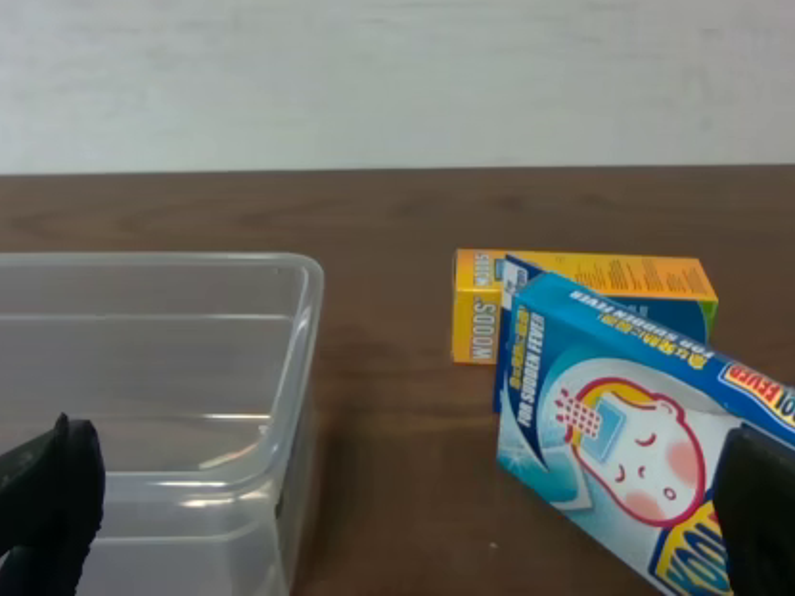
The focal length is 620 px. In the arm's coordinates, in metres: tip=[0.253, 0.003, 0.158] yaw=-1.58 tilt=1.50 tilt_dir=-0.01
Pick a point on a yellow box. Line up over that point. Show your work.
Yellow box: at (661, 286)
Where the gripper would land: below the picture
Gap right in the picture ≈ 0.130 m
Gap up in the picture ≈ 0.218 m
Picture right, in the arm's axes = (cos(yaw), sin(yaw)) = (cos(-1.58), sin(-1.58)) = (-0.009, -1.000)
Picture up, in the arm's axes = (-sin(yaw), cos(yaw)) = (1.000, -0.009)
Move = gap right · picture right + gap up · picture up = 0.130 · (-0.009, -1.000) + 0.218 · (1.000, -0.009) = (0.217, -0.132) m
Target = tip + move = (0.253, 0.003) + (0.217, -0.132) = (0.470, -0.129) m
Distance to move = √(0.217² + (-0.132)²) = 0.254 m
Lined up already (within 0.02 m)? 0.254 ≥ 0.02, so no
